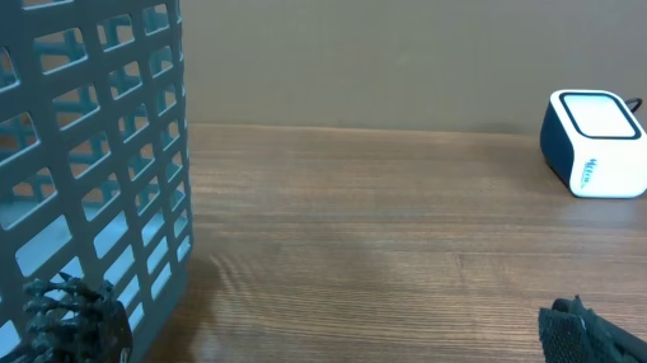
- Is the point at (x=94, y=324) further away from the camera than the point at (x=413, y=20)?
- No.
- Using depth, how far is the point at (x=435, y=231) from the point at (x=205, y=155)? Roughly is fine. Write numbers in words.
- Thirty-one centimetres.
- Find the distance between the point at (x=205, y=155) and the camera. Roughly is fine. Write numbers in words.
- Fifty-five centimetres.
